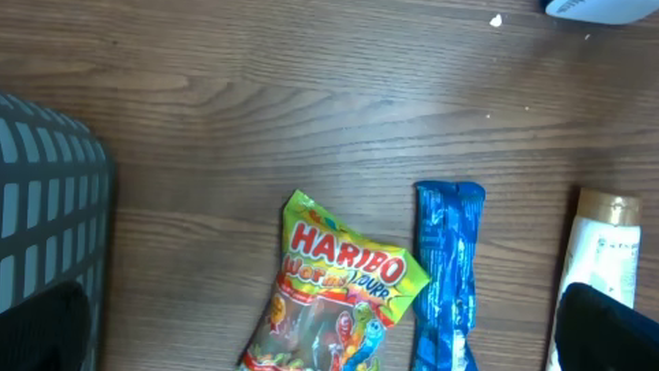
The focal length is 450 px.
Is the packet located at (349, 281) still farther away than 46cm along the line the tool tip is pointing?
no
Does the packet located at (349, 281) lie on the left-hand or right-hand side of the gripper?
right
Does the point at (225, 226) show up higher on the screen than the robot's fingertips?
yes
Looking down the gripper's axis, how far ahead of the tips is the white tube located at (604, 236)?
24cm
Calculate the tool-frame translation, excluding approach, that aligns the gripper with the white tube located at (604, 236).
right: 25cm and down: 16cm
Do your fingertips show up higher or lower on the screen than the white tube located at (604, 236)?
lower
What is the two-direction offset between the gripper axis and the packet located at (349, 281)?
right: 3cm and down: 19cm
